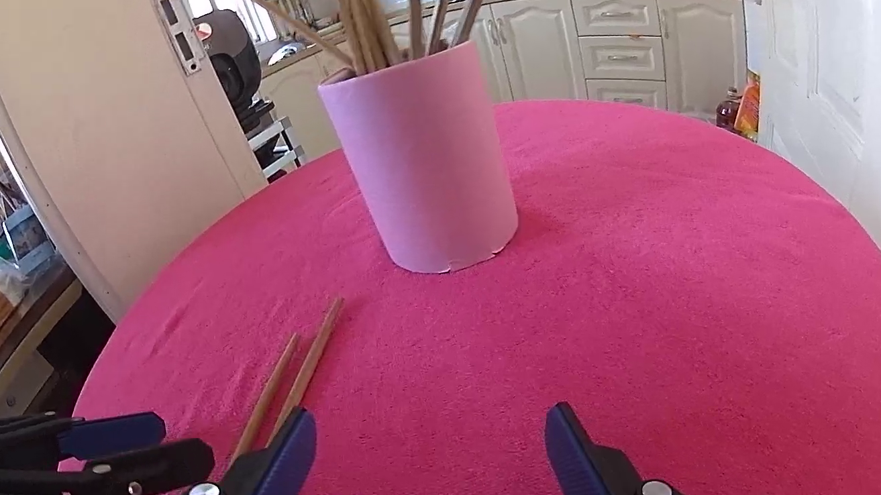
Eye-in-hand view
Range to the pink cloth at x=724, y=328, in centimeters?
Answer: 13.4
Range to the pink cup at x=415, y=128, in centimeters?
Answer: 16.8
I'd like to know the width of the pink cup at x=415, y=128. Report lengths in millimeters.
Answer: 71
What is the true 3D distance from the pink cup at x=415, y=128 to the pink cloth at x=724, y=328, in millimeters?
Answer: 153
